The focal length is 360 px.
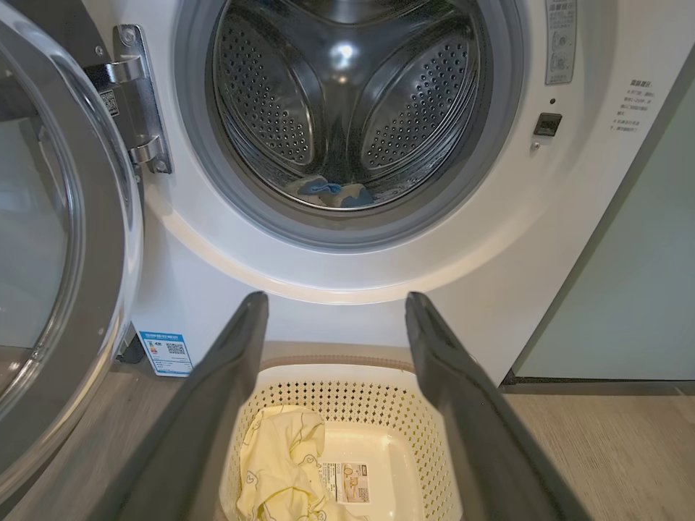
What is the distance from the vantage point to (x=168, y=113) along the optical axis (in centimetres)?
34.4

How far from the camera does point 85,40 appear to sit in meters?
0.250

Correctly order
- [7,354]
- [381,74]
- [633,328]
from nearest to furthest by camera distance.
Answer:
[7,354] < [381,74] < [633,328]

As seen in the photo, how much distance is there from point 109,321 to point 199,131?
0.207 m

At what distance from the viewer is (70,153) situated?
8.59 inches

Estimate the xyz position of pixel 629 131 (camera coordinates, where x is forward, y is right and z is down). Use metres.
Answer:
(0.338, 0.275, -0.126)

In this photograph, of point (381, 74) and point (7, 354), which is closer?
point (7, 354)

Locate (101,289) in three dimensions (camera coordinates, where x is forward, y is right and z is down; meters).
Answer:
(0.259, -0.185, 0.022)

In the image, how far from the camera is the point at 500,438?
0.202ft

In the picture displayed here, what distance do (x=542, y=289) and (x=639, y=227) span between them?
5.08 inches

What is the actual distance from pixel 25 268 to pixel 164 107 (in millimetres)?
190

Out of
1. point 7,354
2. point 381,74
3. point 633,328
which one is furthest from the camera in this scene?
point 633,328

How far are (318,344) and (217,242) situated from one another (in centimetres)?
21.7

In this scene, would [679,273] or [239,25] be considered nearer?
[239,25]

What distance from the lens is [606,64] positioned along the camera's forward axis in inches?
12.03

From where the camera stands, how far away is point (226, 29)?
322 mm

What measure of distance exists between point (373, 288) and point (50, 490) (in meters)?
0.540

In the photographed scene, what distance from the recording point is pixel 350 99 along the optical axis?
0.400m

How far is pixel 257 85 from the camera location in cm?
38.4

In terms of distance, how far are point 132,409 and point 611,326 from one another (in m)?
0.768

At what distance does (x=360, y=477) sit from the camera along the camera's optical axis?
523 mm

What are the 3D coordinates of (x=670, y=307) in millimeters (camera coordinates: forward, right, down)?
(498, 457, 67)

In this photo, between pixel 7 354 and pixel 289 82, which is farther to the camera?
pixel 289 82
